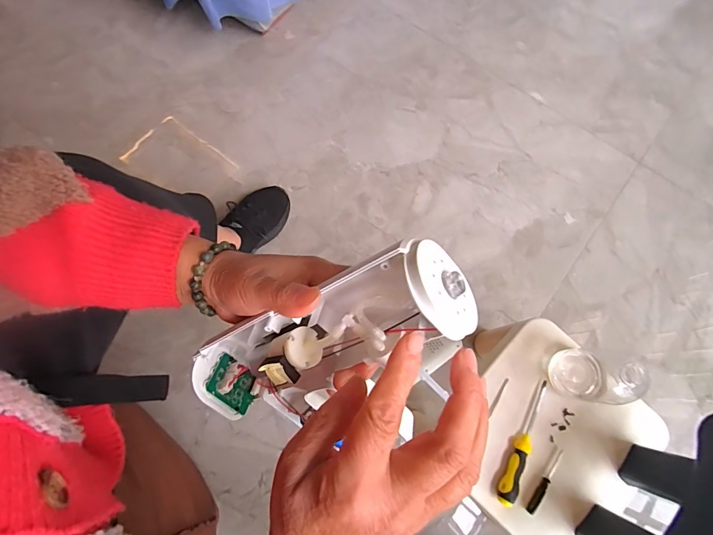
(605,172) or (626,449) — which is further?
(605,172)

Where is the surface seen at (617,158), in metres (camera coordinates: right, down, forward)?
(0.600, -0.251, 0.896)

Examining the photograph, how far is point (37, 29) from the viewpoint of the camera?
97.0 centimetres

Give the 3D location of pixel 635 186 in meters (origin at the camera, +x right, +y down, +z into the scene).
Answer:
(0.623, -0.181, 0.868)

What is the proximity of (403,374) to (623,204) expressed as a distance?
0.89 m

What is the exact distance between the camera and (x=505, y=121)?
912 mm

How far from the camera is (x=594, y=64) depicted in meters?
0.97

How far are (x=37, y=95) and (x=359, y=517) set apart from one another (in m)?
1.18

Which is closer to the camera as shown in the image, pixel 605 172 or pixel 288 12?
pixel 605 172

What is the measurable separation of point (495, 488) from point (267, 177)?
2.359 ft

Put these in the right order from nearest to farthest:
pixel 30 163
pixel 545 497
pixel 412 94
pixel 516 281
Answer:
pixel 30 163 → pixel 545 497 → pixel 516 281 → pixel 412 94

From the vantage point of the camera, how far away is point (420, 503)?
7.43 inches

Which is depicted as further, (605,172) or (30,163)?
(605,172)

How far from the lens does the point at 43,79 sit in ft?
3.04

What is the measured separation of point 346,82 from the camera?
0.94m

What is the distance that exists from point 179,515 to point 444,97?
969 mm

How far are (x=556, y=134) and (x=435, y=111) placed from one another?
0.939 ft

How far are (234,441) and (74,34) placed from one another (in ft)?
3.52

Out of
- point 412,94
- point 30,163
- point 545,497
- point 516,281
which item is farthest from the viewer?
point 412,94

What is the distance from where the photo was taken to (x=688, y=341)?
2.478ft

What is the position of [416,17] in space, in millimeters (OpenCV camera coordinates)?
(157, -655, 1018)

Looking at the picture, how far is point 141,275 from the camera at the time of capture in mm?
272

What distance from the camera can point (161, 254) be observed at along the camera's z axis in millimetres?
271
